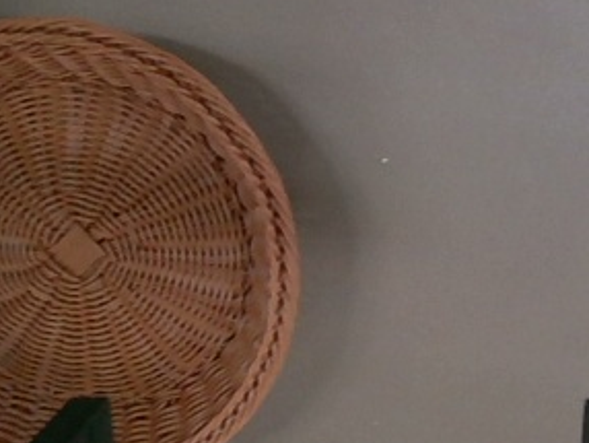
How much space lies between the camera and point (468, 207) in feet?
1.658

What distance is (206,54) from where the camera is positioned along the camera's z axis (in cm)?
51.0

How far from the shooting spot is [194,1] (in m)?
0.504

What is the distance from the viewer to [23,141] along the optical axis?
0.528 meters

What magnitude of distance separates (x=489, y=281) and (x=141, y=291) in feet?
0.736

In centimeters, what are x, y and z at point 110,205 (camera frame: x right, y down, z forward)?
(-11.4, -1.2, 52.6)

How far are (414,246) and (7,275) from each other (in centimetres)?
26.5

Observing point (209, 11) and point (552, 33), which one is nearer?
point (552, 33)

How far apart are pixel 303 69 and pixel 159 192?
0.391 ft

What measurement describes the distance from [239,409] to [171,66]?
206 millimetres

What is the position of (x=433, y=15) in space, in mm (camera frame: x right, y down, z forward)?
(86, -128, 481)

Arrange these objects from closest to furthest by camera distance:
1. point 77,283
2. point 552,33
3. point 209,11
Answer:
point 552,33
point 209,11
point 77,283

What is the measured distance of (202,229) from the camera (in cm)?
52.1

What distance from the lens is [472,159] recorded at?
0.498 m

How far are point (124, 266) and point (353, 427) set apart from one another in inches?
7.32

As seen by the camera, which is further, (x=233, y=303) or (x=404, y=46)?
(x=233, y=303)

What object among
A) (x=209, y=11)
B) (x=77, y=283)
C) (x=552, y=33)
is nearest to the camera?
(x=552, y=33)

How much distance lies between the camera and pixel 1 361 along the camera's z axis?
56.9cm

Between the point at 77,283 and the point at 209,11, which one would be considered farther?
the point at 77,283

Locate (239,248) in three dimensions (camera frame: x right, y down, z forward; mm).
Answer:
(-33, 16, 519)

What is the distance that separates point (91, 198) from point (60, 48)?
0.099 m

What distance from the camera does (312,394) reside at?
1.818 feet

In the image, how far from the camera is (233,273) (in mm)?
524
